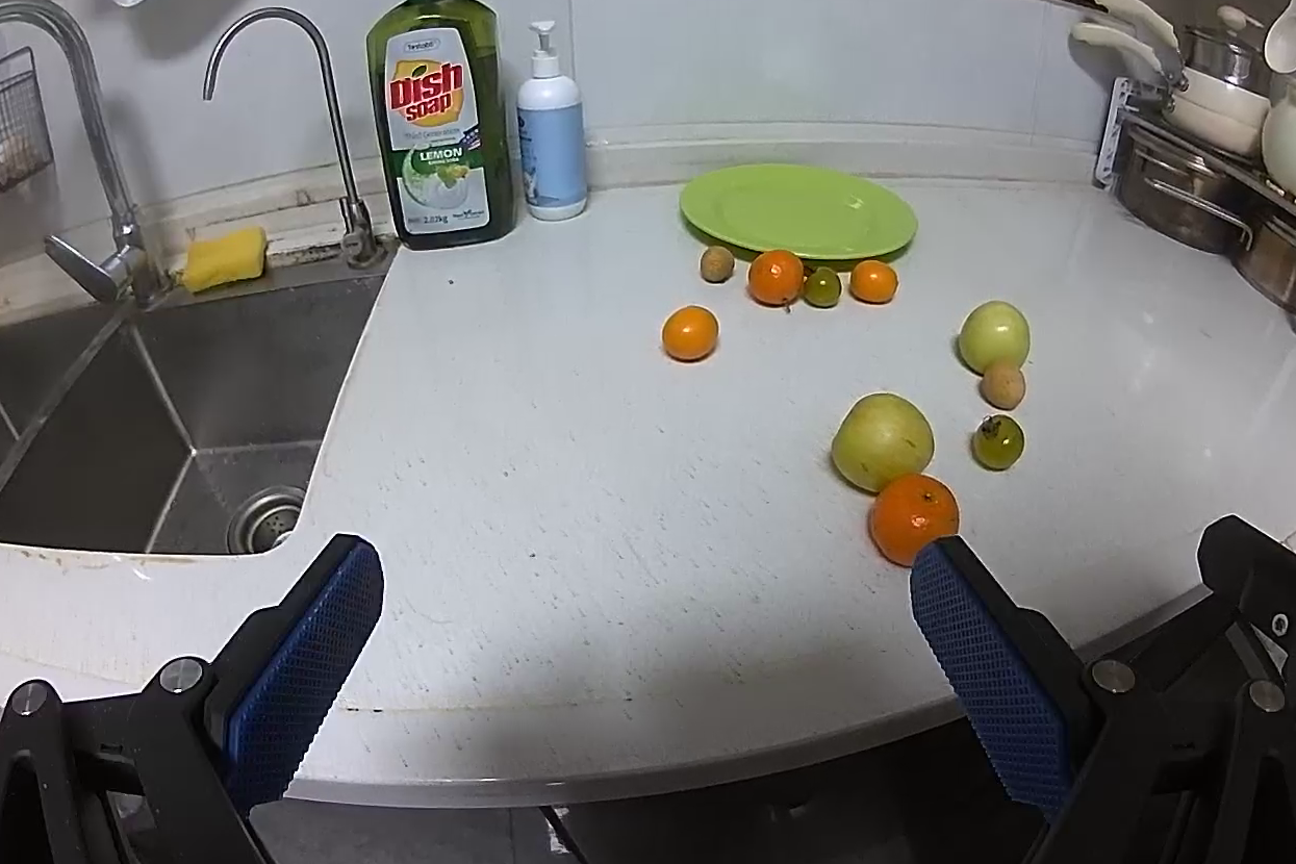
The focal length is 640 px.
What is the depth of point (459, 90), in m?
0.482
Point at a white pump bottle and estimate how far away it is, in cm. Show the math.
Location: (551, 136)
Endpoints: (516, 124), (583, 118)
Size in pixels = √((583 - 516)² + (124 - 118)²) = 67 px
Physical size ≈ 6.1 cm
Distance = focal length · physical size / size in pixels = 640 · 6.1 / 67 = 58.3 cm
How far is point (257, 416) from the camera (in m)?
0.630
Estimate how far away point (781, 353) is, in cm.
41.9
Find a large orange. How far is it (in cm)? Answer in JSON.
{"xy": [912, 518], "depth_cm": 26.0}
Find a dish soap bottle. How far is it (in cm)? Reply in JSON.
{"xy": [443, 142], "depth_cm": 50.3}
